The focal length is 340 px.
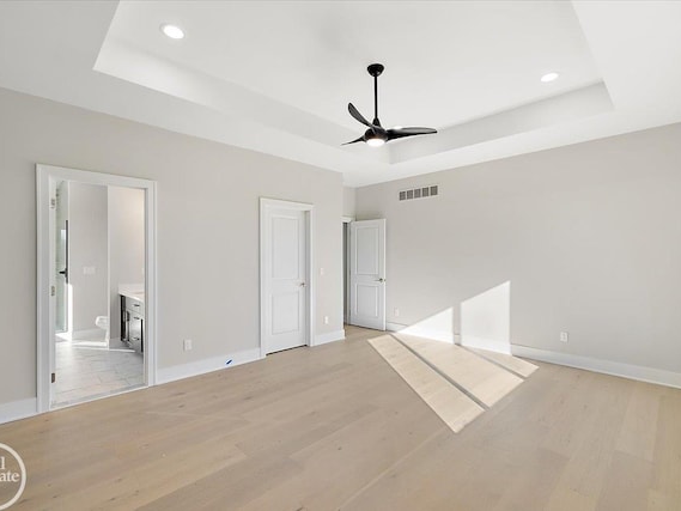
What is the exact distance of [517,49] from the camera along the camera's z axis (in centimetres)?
283

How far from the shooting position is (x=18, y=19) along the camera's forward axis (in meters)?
2.09

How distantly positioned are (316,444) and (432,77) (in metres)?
3.42

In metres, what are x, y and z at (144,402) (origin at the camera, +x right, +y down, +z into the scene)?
(-1.89, 1.41, 3.24)

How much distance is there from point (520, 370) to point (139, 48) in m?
5.20

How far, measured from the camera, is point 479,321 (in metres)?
5.17

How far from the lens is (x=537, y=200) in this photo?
462 centimetres

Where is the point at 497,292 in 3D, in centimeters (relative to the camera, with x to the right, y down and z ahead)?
(232, 55, 499)

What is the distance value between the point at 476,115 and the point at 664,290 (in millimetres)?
2873

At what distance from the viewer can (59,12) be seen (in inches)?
80.3

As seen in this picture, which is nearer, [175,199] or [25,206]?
[25,206]

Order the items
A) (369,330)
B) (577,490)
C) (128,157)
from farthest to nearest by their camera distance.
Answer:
1. (369,330)
2. (128,157)
3. (577,490)

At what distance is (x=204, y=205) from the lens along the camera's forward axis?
4.08 m

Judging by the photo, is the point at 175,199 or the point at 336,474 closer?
the point at 336,474

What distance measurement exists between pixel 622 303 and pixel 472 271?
184cm

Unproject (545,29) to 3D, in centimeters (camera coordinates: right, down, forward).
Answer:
(156, -173, 258)

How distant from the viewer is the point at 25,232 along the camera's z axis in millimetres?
2939

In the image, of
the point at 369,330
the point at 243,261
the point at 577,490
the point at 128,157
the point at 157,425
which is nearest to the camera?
the point at 577,490

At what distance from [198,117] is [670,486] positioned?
4727 millimetres

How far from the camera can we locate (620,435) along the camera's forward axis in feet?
8.78

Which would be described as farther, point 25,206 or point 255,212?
point 255,212

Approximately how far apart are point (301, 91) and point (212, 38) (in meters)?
1.04

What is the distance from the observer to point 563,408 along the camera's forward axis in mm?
3144
